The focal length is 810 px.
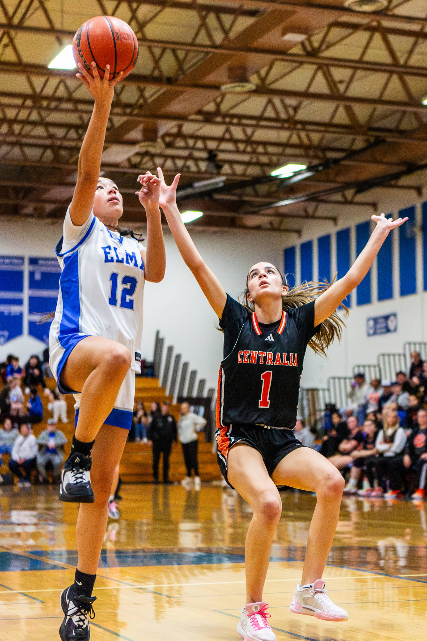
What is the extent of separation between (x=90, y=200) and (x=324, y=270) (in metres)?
20.2

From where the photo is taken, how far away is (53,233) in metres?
23.6

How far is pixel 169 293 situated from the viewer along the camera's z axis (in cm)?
2419

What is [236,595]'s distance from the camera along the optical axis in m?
4.40

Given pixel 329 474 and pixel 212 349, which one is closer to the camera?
pixel 329 474

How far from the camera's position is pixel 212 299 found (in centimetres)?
396

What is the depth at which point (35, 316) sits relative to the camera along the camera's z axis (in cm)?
2273

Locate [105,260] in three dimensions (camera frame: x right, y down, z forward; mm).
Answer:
(-455, -254, 3412)

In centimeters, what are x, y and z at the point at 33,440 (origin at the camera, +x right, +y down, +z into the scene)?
(-373, 248, 1680)

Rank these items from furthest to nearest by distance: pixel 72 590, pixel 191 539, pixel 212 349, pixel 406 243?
pixel 212 349 → pixel 406 243 → pixel 191 539 → pixel 72 590

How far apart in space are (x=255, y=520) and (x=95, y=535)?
69 centimetres

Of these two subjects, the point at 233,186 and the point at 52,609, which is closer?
the point at 52,609

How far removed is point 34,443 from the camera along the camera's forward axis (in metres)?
16.8

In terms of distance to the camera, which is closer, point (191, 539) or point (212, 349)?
point (191, 539)

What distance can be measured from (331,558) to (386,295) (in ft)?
50.3

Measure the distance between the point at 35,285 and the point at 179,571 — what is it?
18.4m

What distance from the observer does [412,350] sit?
64.0 feet

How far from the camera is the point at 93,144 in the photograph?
3215mm

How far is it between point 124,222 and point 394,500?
12168mm

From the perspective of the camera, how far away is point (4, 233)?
75.6 ft

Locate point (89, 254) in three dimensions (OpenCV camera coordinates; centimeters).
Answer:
(-52, -28, 340)

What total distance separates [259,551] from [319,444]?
46.7 ft

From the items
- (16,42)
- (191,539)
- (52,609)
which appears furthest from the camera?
(16,42)
